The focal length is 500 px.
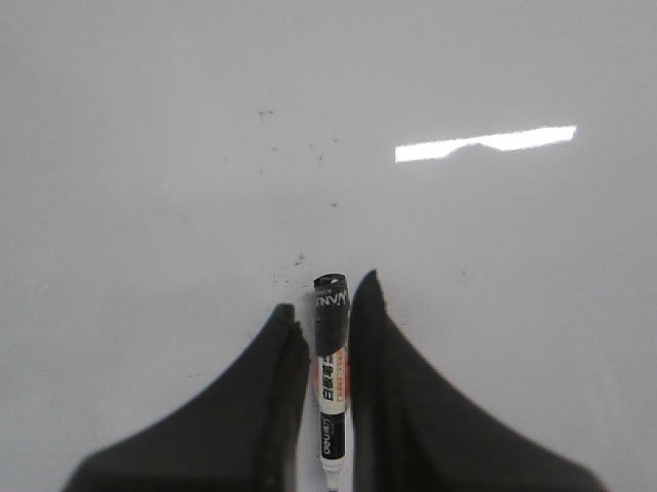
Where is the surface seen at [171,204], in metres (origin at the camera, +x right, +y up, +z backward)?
(-0.098, 0.012, -0.314)

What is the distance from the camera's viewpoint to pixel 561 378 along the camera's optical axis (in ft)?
1.03

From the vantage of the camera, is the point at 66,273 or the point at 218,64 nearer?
the point at 218,64

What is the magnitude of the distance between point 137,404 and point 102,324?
0.188ft

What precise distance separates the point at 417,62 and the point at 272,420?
10.26 inches

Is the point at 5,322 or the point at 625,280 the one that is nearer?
the point at 625,280

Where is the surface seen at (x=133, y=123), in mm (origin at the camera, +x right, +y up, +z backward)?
(-120, 61, -310)

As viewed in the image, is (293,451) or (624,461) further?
(624,461)

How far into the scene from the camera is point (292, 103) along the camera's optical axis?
303 mm

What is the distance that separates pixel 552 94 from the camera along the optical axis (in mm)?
296

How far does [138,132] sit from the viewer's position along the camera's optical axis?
0.31 metres

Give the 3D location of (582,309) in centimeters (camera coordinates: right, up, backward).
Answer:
(15.4, -5.2, -30.8)

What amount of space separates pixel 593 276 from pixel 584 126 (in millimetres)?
90

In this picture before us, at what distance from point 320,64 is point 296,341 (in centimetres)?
22.6

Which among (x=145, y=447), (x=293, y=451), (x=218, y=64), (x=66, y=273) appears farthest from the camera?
(x=66, y=273)

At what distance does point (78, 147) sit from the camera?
0.31 meters

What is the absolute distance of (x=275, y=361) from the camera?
0.09 meters

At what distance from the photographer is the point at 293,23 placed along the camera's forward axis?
29.7 cm

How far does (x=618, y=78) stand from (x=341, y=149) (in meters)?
0.16

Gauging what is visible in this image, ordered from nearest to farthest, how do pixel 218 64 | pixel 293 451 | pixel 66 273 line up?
pixel 293 451 < pixel 218 64 < pixel 66 273

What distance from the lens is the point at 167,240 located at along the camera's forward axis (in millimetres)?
317

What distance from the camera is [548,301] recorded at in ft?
1.01

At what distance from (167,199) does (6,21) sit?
14.5cm
